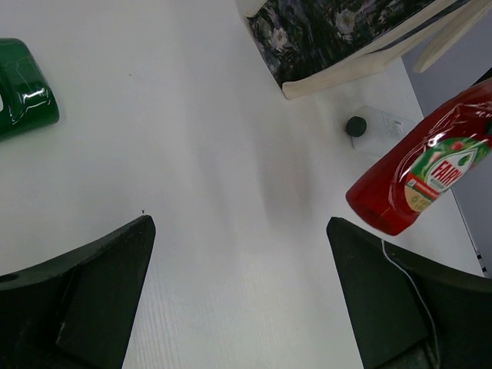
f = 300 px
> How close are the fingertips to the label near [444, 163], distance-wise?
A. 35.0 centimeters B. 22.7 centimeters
B.
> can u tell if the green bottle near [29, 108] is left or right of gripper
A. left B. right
A.
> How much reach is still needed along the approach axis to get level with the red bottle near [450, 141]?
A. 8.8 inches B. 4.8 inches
B.
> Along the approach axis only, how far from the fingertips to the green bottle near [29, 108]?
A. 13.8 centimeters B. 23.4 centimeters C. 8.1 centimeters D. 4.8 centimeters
A.
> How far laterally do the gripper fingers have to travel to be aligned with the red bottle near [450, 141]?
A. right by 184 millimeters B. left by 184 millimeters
A.
